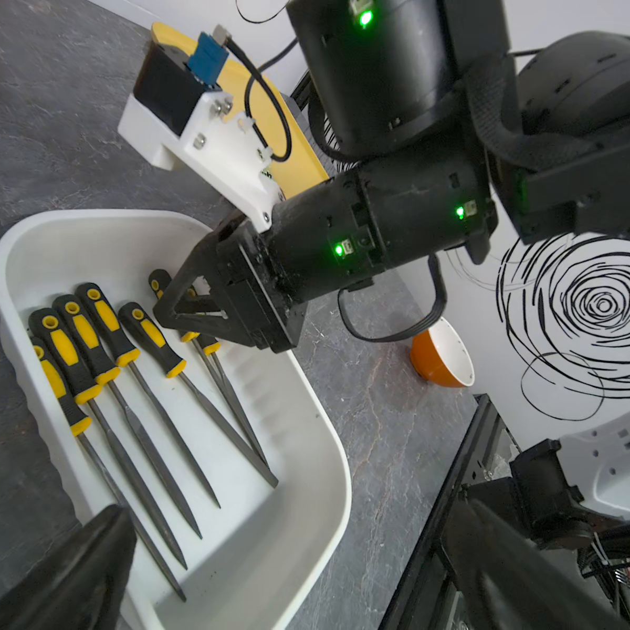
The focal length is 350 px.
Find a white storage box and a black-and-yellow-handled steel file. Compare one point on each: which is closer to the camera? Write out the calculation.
White storage box: at (261, 554), depth ≈ 24.1 cm
Black-and-yellow-handled steel file: at (47, 326), depth ≈ 21.7 cm
Comparison: 21.7 < 24.1
Closer: black-and-yellow-handled steel file
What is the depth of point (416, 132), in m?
0.141
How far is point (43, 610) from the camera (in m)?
0.062
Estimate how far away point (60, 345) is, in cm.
21.7
